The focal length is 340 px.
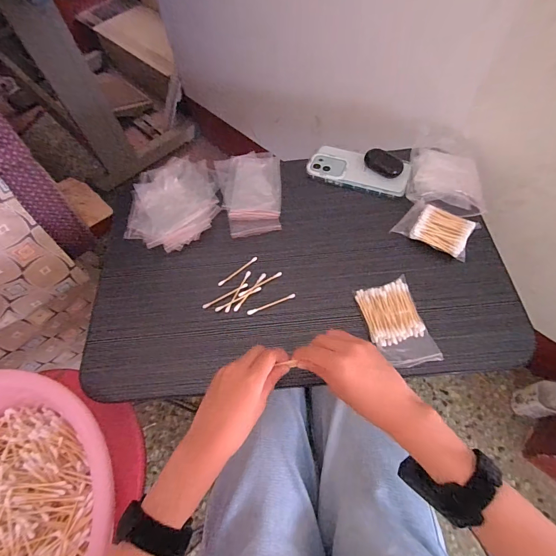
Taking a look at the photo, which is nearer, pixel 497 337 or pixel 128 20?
pixel 497 337

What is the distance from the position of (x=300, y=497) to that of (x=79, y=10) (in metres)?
2.07

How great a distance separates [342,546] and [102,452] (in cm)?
30.6

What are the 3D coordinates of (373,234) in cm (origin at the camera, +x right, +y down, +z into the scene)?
(14.5, -6.7, 51.7)

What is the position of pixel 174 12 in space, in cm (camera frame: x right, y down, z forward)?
(-30.4, -78.1, 100.2)

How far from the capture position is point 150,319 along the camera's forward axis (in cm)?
47.5

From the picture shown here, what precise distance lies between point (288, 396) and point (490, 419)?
2.149 ft

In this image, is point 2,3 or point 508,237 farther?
point 2,3

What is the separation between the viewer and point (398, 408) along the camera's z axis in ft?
1.02

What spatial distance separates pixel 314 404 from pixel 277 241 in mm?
247

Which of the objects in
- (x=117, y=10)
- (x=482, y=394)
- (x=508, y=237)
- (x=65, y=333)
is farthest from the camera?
(x=117, y=10)

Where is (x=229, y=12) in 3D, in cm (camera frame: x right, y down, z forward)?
(-12.7, -68.9, 88.2)

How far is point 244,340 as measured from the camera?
1.503 ft

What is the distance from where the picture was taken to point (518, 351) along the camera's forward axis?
42.5 cm

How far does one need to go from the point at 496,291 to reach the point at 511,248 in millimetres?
300

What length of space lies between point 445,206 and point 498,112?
163mm

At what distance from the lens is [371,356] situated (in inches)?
13.06

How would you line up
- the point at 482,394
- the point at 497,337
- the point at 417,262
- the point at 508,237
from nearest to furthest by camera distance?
the point at 497,337 → the point at 417,262 → the point at 508,237 → the point at 482,394

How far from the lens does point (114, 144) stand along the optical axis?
3.900 ft

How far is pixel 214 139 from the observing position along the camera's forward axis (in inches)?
53.66

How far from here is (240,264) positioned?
1.667 feet

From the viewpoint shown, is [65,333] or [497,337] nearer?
[497,337]

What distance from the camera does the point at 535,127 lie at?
51.0 centimetres
